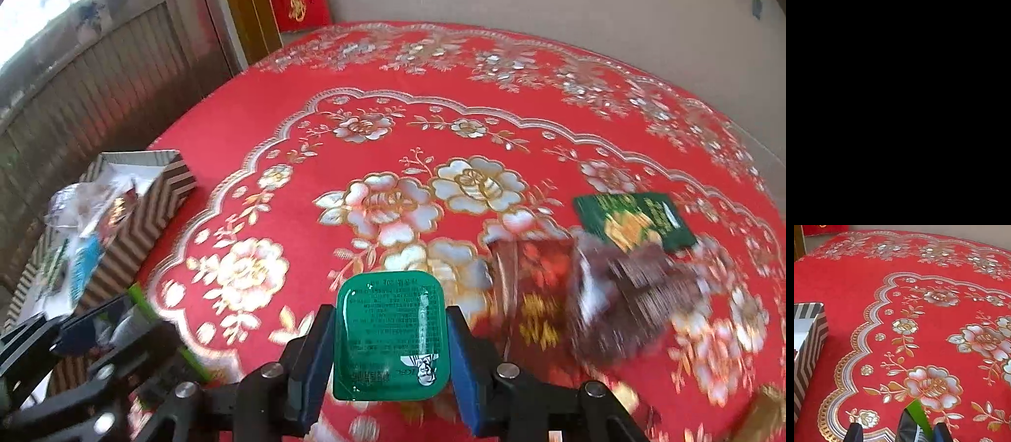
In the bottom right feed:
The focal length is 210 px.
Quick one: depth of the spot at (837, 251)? 42.6 centimetres
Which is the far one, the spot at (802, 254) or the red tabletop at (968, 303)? the spot at (802, 254)
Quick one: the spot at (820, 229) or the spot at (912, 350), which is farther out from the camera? the spot at (820, 229)
